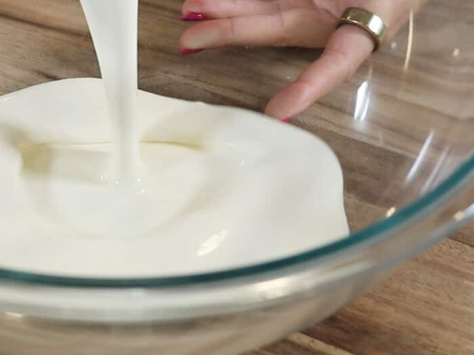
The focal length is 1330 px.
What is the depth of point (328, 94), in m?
0.572
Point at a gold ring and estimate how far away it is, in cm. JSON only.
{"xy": [364, 23], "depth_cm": 57.3}
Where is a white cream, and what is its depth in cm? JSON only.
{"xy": [150, 217], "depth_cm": 53.0}
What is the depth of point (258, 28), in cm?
60.0
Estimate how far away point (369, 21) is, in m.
0.573
